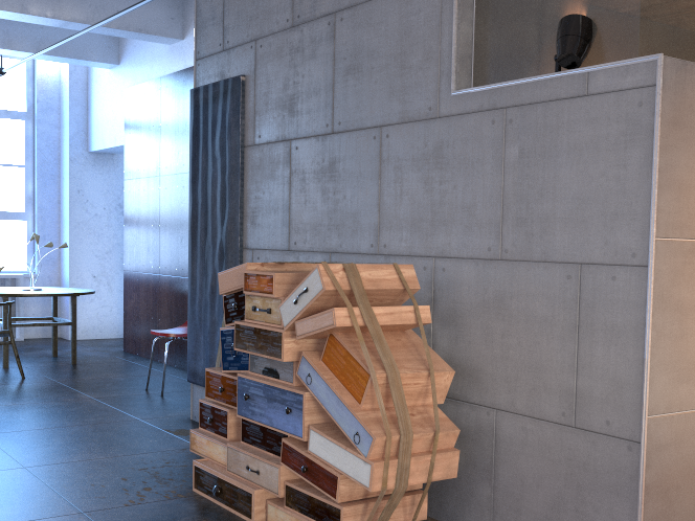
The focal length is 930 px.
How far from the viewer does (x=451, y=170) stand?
455 centimetres

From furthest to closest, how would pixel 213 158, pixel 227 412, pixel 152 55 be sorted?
pixel 152 55
pixel 213 158
pixel 227 412

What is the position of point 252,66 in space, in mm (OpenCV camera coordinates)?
(-627, -1296, 6366)

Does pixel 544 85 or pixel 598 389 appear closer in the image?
pixel 598 389

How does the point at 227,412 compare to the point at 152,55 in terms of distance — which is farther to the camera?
the point at 152,55

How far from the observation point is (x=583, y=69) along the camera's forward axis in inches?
150

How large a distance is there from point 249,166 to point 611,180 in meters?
3.23

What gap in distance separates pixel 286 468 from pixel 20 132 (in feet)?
31.6

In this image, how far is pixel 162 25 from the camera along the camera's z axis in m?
9.90

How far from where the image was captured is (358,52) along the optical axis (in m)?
5.27

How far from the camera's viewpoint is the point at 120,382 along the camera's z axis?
9040 millimetres

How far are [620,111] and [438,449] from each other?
1633mm

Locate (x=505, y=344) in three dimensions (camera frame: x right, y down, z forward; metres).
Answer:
(0.72, 0.39, 4.21)

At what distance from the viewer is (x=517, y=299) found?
4141mm

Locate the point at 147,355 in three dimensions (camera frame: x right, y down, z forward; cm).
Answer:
(-229, 109, 1085)

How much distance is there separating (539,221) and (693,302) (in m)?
0.75

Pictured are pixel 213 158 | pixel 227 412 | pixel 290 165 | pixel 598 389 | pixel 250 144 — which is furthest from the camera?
pixel 213 158

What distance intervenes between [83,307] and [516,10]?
961 cm

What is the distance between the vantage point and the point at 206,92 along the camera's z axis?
6916 millimetres

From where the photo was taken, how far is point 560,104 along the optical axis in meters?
3.94

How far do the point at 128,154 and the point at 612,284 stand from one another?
28.2 ft

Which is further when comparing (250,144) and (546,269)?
(250,144)

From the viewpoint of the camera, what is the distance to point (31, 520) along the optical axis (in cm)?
462
